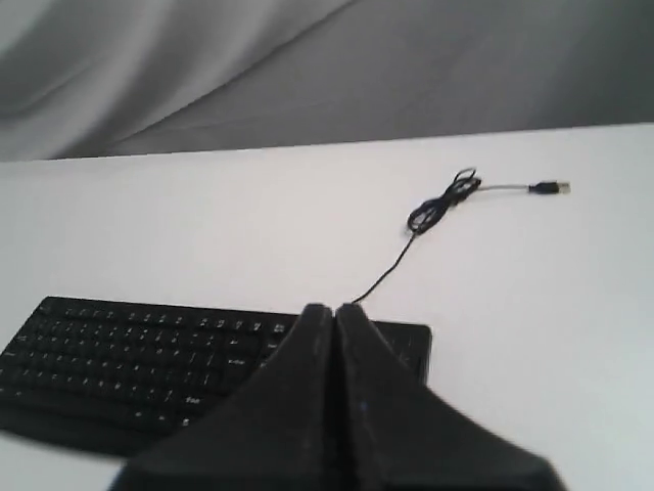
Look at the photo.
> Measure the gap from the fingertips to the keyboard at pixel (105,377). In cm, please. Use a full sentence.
The Euclidean distance from the gripper fingertips to the keyboard is 40.6 centimeters.
